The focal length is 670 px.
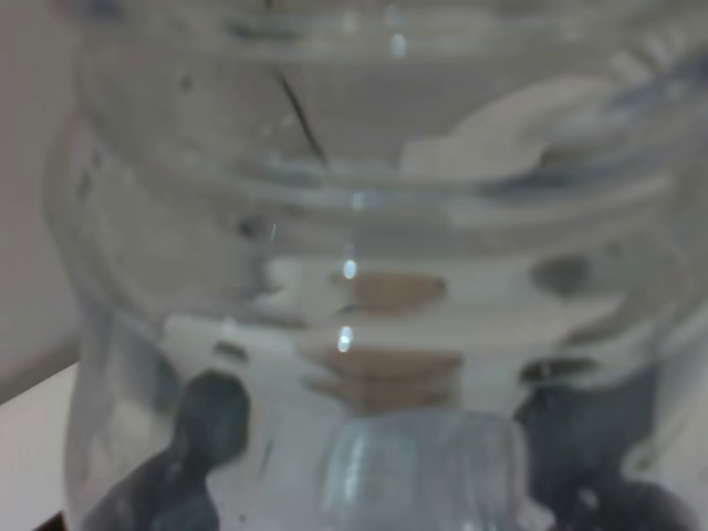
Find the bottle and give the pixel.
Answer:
(365,277)

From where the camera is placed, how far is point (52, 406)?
0.368 meters
